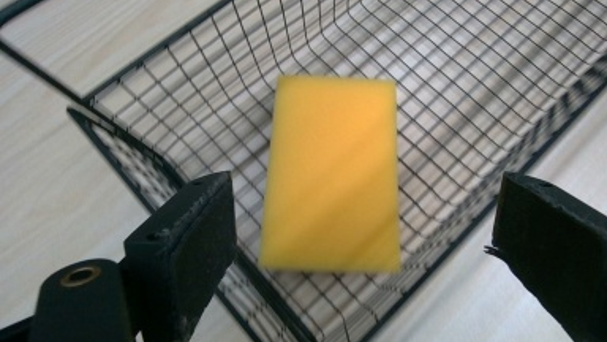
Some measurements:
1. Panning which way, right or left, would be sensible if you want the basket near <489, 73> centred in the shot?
Right
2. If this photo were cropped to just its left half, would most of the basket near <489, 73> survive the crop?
No
